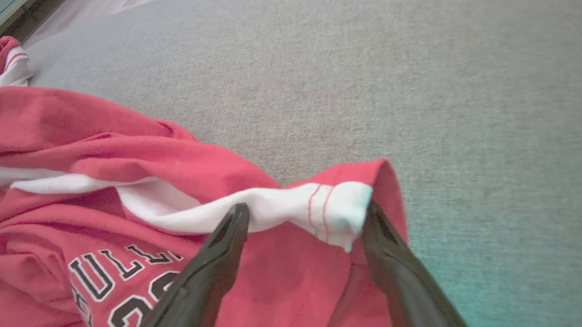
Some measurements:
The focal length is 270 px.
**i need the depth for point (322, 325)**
105mm

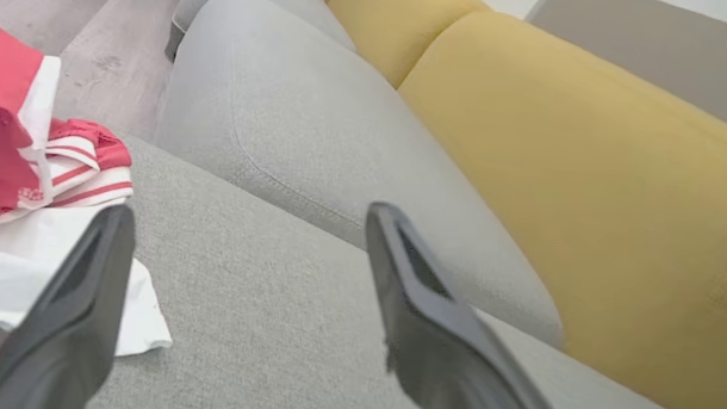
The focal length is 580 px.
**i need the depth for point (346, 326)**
377mm

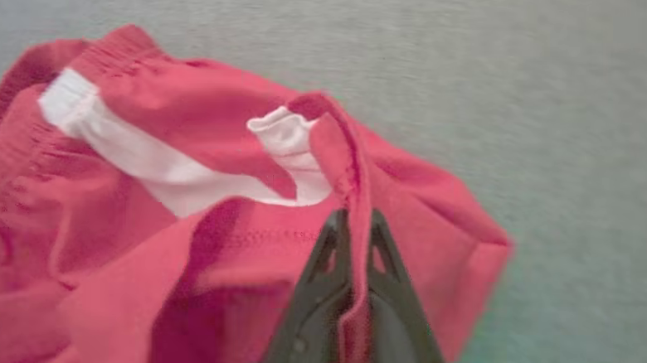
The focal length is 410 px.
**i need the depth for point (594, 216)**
163mm

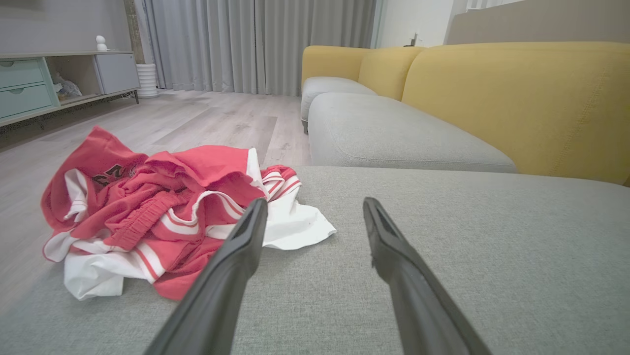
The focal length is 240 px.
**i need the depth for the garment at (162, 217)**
226mm

